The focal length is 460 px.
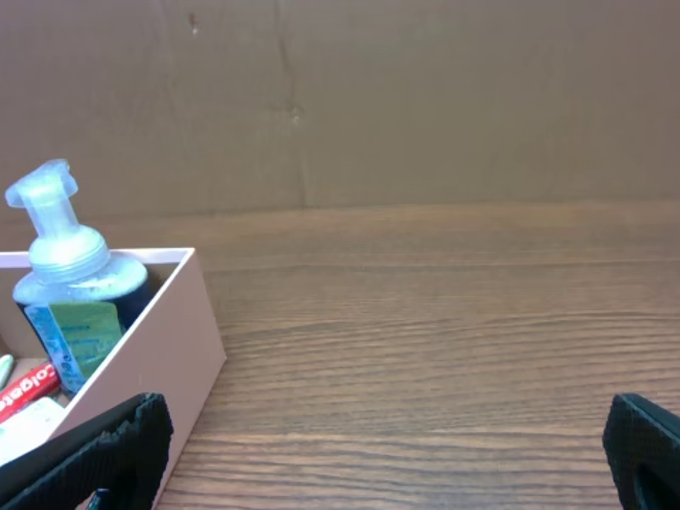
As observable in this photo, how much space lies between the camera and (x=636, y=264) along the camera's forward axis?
1.461 feet

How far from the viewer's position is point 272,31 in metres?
0.53

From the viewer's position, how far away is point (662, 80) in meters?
0.50

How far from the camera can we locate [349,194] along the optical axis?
0.62 m

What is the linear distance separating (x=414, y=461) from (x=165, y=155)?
0.50 m

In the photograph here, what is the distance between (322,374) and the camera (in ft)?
1.17

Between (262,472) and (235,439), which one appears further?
(235,439)

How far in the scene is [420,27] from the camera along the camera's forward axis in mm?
507

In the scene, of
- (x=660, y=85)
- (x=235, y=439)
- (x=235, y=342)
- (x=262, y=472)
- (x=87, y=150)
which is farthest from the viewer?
(x=87, y=150)

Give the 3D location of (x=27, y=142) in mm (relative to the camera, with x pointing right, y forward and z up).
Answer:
(-401, 627, 146)

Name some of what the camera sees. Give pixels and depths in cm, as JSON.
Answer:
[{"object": "brown cardboard wall", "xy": [499, 98], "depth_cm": 53.5}, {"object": "bottle", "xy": [63, 269], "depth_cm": 29.6}, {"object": "container", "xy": [166, 333], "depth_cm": 29.3}]

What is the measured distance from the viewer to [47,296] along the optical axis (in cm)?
30.6

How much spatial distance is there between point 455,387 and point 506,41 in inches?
15.52

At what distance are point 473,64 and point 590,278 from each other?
0.904 ft

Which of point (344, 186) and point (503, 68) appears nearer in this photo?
point (503, 68)

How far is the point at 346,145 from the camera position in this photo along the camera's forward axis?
0.59 metres

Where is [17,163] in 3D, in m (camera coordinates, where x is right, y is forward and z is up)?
(-0.425, 0.644, 0.121)

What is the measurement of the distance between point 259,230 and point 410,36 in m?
0.29
